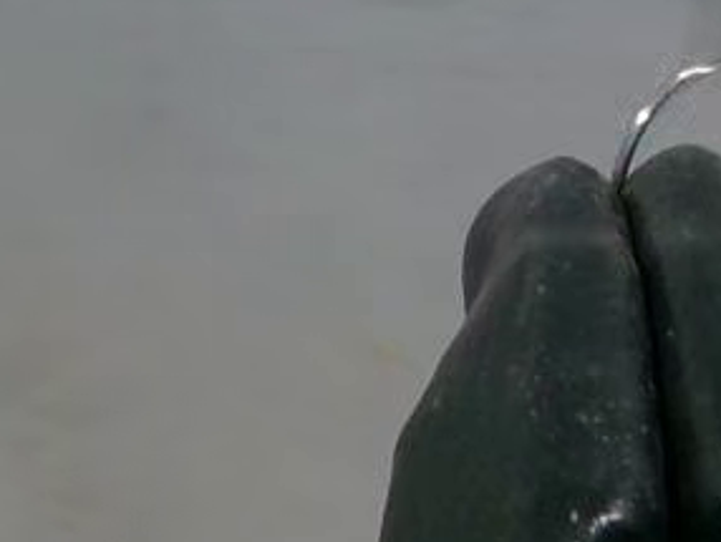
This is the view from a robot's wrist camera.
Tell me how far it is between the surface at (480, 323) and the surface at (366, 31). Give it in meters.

0.34 metres

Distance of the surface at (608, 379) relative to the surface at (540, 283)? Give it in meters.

0.01 metres

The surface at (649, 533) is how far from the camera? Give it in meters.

0.06 metres

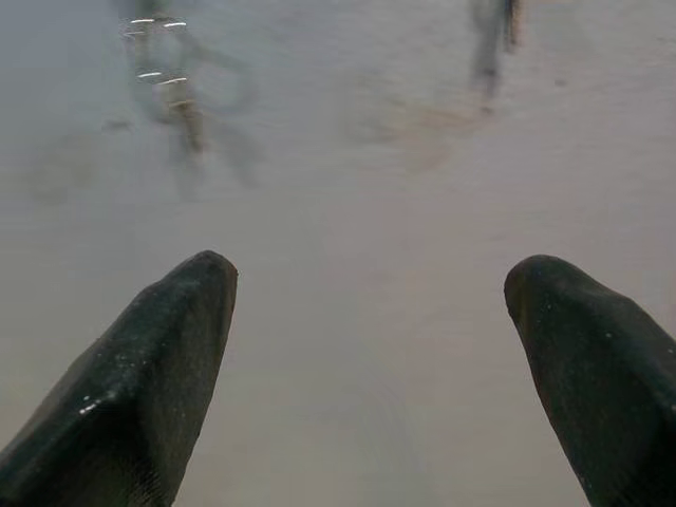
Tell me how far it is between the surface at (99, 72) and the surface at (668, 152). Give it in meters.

0.38 metres

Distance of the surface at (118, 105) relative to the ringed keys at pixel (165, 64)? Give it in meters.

0.04 metres

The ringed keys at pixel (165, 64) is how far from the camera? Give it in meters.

0.27 metres

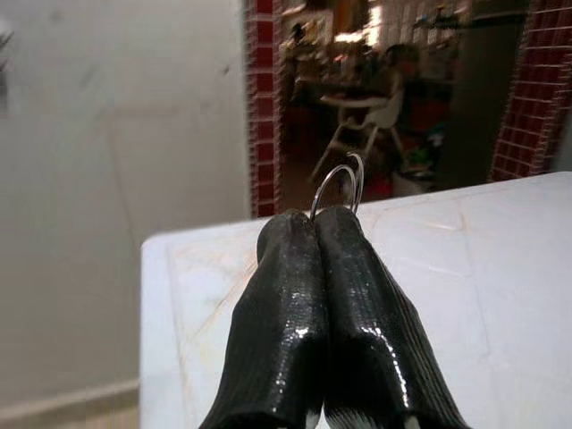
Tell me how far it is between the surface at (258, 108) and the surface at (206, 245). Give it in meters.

0.46 metres

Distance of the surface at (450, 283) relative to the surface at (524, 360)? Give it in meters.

0.10 metres

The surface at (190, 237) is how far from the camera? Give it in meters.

0.45 metres

